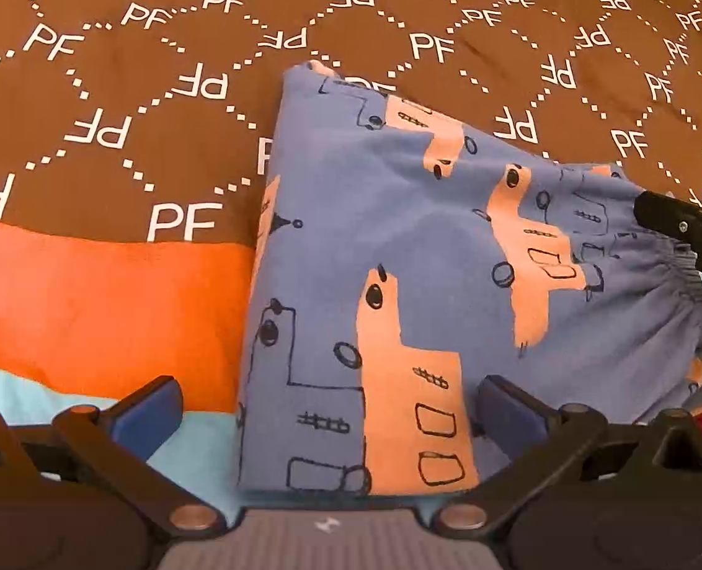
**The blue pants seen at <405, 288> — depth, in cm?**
16.6

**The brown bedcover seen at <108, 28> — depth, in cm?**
22.9

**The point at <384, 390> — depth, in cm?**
14.2

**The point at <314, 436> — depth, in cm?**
13.0

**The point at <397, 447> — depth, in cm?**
13.2

